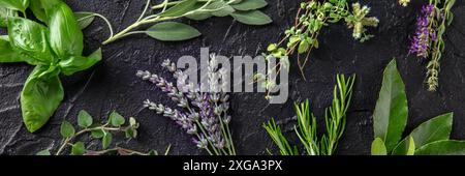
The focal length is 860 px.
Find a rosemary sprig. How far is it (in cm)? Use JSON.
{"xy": [311, 124], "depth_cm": 67.4}
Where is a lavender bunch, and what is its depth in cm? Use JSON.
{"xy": [196, 107], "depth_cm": 67.2}
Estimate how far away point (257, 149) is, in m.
0.674
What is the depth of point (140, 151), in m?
0.670
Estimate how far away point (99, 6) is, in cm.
67.2
